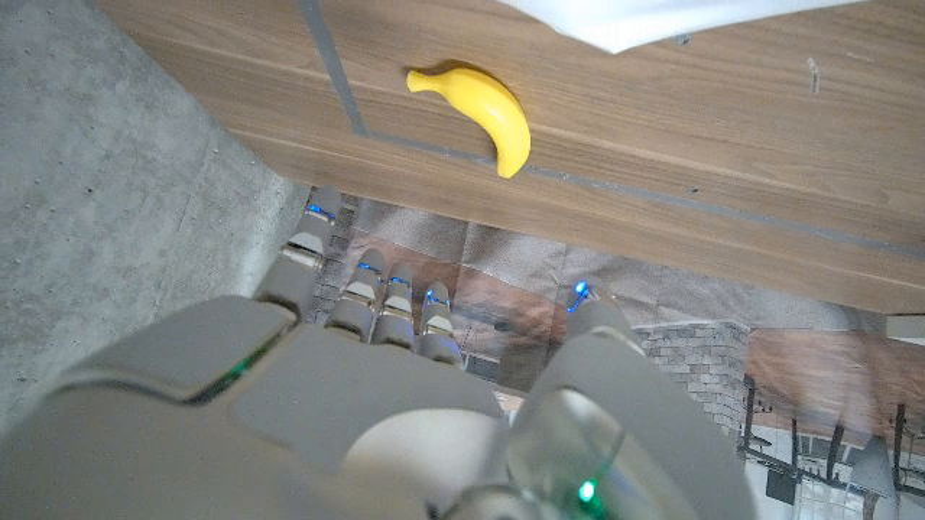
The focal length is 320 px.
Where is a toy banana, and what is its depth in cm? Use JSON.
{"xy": [473, 93], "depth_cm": 27.1}
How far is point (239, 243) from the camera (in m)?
0.57
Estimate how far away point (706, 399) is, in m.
0.68
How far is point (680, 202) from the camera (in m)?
0.42
